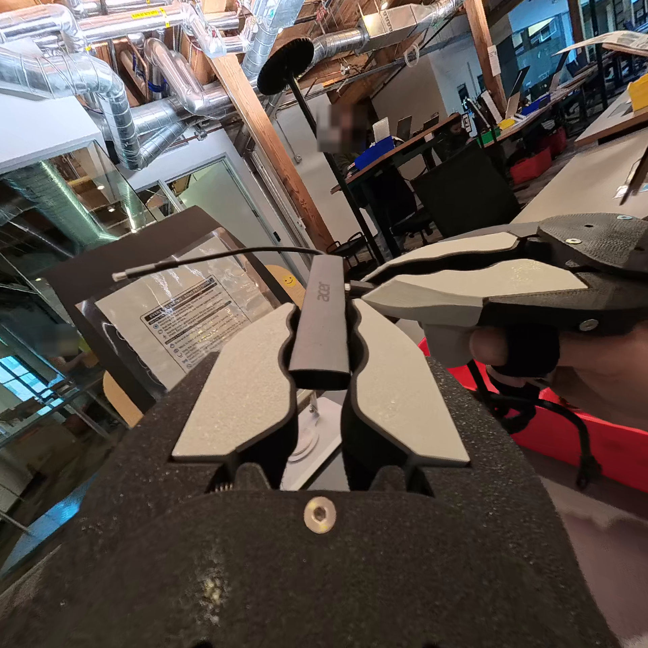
Query: Farther one, the red bin near <561, 438> or the slim grey hub near <324, 336>?
Result: the red bin
Query: In this picture, how far from the camera is the laminated sheet near <182, 315>?
Result: approximately 0.43 m
Query: Guess how far the spot at pixel <147, 206> is from the lens.
Result: approximately 3.88 m
Query: Looking at this photo, is the spot at pixel <13, 150> or the loose plug near <119, 277> farther from where the picture was taken?
Result: the spot at pixel <13, 150>
Query: Measure how far the red bin near <561, 438> and the laminated sheet near <182, 315> are from each other.
Result: approximately 0.51 m
Query: What is the depth value of the spot at pixel <251, 287>?
Result: approximately 0.47 m
